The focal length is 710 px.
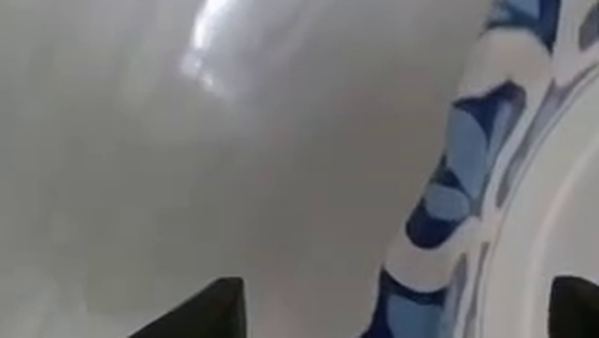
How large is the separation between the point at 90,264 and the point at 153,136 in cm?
2.8

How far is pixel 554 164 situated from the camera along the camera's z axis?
0.135 m

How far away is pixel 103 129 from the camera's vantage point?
0.135 metres

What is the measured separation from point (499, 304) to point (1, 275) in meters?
0.098

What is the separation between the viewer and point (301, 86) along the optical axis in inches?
5.20

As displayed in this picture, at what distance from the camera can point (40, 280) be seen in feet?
0.455

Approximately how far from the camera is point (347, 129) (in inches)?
5.23

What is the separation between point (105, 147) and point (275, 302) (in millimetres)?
44

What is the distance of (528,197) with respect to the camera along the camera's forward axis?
0.445ft

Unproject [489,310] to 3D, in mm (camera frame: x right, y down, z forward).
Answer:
(38, 28, 138)

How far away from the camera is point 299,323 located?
0.139 metres

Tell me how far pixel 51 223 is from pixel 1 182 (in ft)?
0.040

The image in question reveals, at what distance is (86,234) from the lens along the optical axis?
0.137 meters

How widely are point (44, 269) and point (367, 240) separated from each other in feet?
0.205

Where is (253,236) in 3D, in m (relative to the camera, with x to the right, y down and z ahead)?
(-0.009, 0.013, 0.136)

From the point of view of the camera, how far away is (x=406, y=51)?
0.131 metres

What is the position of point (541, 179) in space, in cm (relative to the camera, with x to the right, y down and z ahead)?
(4.7, 0.2, 13.5)

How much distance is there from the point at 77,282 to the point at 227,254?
3.0 centimetres
